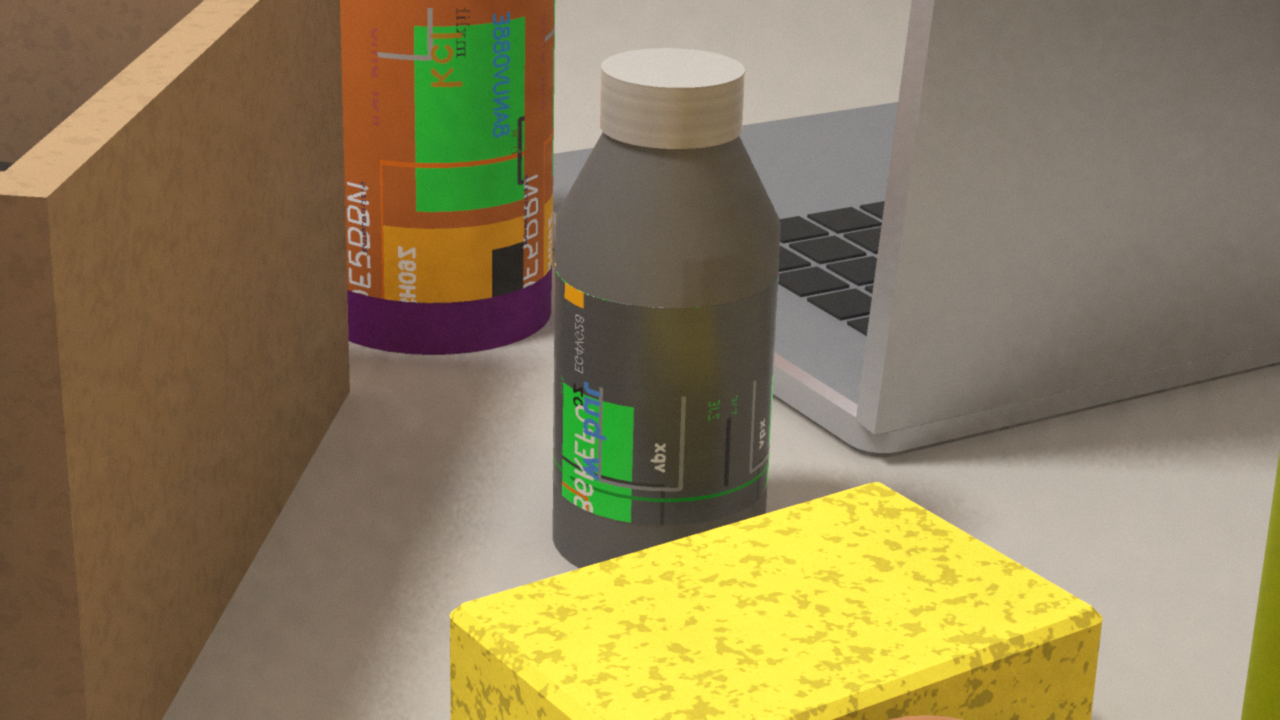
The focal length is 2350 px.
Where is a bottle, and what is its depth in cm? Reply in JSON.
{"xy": [663, 314], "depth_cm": 48.5}
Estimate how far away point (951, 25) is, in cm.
52.0
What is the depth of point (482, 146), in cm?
60.7
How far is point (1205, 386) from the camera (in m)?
0.620
